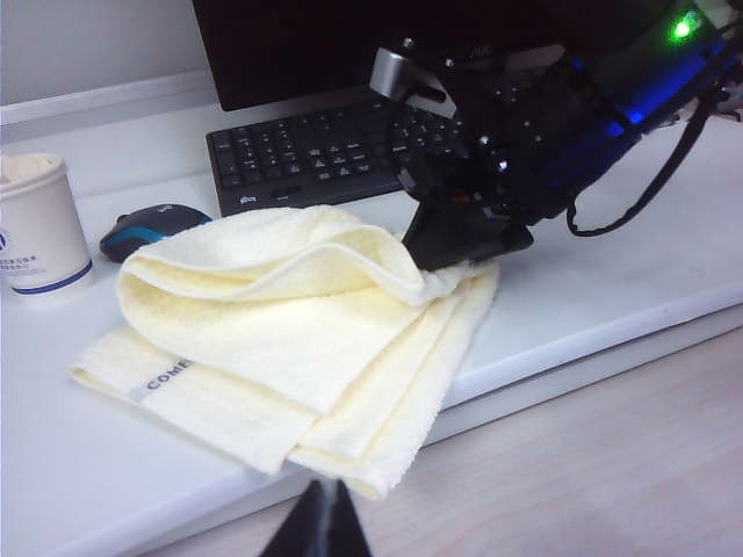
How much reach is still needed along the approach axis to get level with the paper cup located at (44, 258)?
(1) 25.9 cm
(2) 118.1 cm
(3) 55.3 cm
(1)
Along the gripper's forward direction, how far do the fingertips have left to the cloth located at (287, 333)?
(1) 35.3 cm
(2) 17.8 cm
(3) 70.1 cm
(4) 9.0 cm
(2)
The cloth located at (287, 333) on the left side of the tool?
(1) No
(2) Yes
(2)
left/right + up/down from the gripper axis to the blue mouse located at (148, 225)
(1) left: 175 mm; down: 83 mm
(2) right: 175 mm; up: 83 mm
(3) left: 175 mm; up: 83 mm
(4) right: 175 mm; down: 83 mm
(1)
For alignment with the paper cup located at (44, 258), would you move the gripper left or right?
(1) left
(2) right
(1)
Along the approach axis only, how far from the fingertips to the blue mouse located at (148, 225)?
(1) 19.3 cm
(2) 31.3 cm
(2)
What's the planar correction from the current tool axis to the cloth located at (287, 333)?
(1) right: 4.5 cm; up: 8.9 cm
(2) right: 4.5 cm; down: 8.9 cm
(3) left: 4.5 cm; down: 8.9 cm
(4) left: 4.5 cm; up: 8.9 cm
(3)
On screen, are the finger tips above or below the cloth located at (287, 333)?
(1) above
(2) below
(2)
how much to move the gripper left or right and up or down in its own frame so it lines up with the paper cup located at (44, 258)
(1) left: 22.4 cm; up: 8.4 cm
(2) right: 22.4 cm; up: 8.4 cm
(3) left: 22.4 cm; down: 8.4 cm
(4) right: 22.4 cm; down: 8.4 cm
(3)
